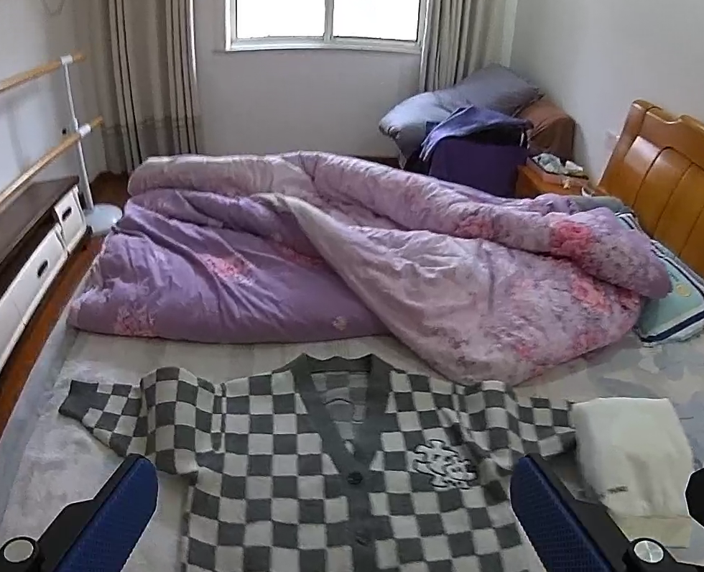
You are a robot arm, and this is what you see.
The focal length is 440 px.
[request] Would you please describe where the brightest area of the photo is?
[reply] The brightest area is the window at the back of the room, which looks washed out to white.
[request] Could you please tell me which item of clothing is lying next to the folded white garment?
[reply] The checkered cardigan
[request] Find the difference in distance from the camera, the surface at 42,393 versus the folded white garment near 633,453. Use centimeters.
[reply] 14.9 centimeters
[request] The rumpled purple quilt near 371,274 — depth, in centimeters?
[reply] 102.1 centimeters
[request] Please determine how far apart the folded white garment near 633,453 and the rumpled purple quilt near 371,274 are. Use centimeters.
[reply] 68.5 centimeters
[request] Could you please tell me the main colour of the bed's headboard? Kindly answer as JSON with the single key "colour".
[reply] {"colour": "orange-brown"}
